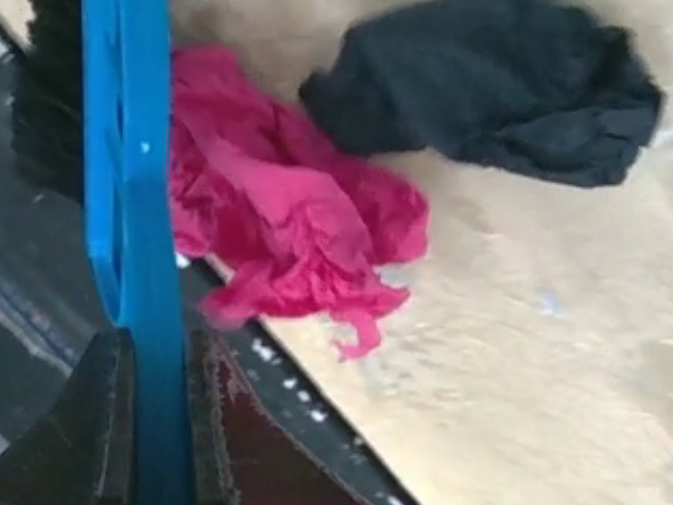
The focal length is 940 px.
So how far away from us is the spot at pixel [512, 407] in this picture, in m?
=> 0.261 metres
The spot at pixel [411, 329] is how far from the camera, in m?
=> 0.251 metres
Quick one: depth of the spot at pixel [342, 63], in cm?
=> 20.3 centimetres
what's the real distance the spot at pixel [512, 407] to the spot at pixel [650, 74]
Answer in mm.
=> 102 millimetres
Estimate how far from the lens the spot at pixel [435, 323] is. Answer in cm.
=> 24.8 centimetres
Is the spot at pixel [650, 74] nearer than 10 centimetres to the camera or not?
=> No
